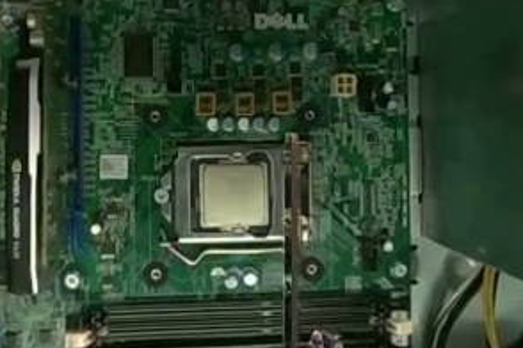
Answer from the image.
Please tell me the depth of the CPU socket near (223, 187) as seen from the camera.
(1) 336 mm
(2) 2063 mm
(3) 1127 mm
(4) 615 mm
(1)
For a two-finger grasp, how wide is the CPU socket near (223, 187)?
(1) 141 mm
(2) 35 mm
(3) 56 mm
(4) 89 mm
(3)
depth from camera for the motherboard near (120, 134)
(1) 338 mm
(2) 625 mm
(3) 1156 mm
(1)
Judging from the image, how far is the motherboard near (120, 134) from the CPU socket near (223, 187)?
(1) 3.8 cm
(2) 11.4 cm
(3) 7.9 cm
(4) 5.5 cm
(4)
